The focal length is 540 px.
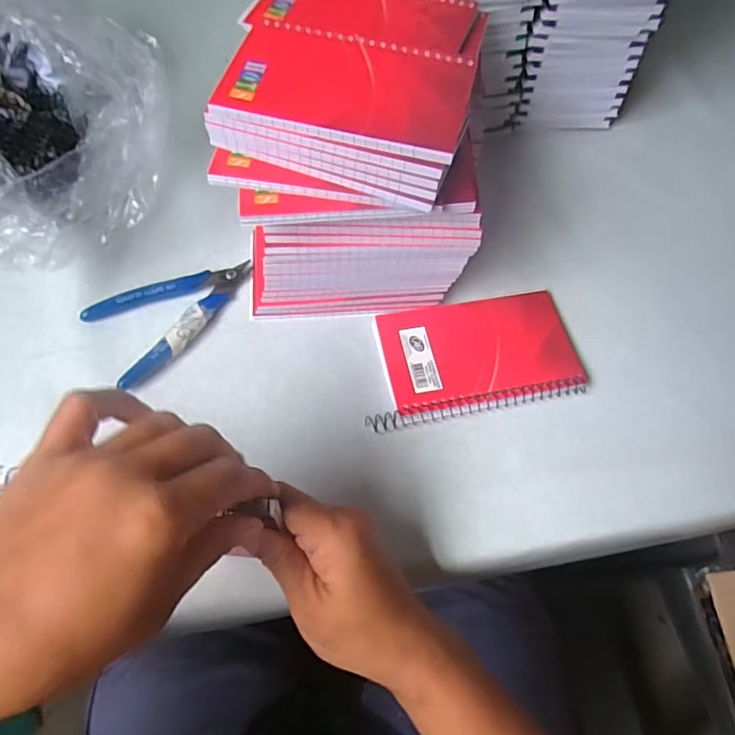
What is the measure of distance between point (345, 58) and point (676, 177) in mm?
325

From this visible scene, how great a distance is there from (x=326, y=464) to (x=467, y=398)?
0.102m

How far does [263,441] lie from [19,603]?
183 millimetres

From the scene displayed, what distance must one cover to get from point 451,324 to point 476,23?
19.3 cm

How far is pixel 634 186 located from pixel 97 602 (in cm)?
48.4

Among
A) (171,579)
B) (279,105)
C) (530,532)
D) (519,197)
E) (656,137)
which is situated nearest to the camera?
(171,579)

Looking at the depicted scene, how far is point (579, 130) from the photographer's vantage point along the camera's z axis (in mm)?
488

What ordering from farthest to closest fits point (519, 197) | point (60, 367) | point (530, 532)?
point (519, 197) → point (60, 367) → point (530, 532)

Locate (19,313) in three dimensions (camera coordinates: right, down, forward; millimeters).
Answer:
(-247, -38, 385)

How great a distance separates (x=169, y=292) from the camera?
1.274 ft

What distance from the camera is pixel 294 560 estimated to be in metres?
0.262

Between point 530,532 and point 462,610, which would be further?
point 462,610

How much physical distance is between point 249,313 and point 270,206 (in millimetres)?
109

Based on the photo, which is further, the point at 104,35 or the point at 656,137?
the point at 656,137

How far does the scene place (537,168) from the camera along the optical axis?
0.458 meters

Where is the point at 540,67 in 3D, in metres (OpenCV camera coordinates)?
(0.140, -0.242, 0.439)

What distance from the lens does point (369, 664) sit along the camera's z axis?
26.1 cm

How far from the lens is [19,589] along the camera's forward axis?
0.169 meters

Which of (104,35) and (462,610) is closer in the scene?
(104,35)

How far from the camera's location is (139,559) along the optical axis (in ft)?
0.592

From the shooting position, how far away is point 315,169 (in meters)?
0.296

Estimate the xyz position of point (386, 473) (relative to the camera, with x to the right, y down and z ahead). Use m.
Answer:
(0.012, 0.066, 0.337)

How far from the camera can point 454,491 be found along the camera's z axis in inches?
13.21
